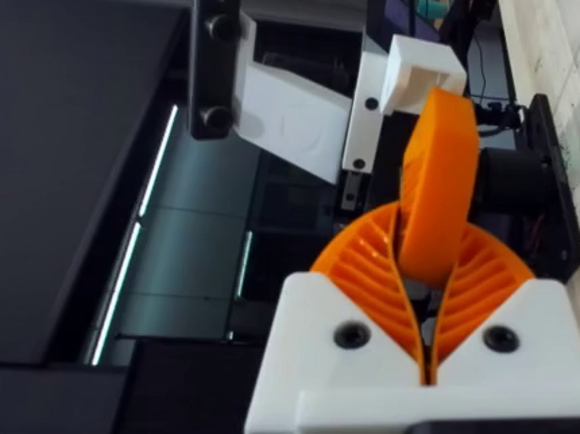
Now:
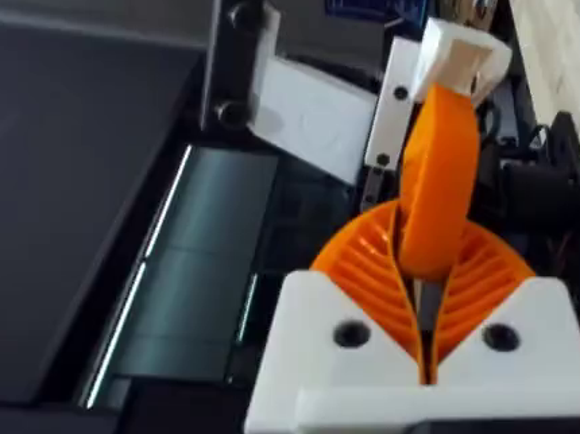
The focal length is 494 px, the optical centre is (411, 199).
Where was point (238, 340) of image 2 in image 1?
[236, 296]
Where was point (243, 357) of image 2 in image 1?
[243, 312]
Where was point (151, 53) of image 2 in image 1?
[130, 10]
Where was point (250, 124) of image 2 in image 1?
[235, 127]
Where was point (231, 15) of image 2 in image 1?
[209, 26]
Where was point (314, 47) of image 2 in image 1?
[299, 1]
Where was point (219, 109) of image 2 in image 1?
[204, 115]
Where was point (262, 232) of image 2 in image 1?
[254, 191]
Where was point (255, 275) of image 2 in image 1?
[250, 232]
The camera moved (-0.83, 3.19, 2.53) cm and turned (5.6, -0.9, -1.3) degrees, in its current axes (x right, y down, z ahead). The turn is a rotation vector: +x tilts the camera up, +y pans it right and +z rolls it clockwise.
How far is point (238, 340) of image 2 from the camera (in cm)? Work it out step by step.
In image 1: (236, 296)
Lens distortion: small
With the camera's turn undone = (236, 296) rotated by (-5.6, 0.9, 1.3) degrees = (238, 343)
Parallax in y = 343 - 340 = 3 px, too small to triangulate
Depth ≈ 347.8 cm
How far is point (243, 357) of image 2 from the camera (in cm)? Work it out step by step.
In image 1: (243, 312)
Lens distortion: small
With the camera's turn undone = (243, 312) rotated by (-5.6, 0.9, 1.3) degrees = (244, 359)
Parallax in y = 359 - 357 = 2 px, too small to triangulate
Depth ≈ 343.6 cm
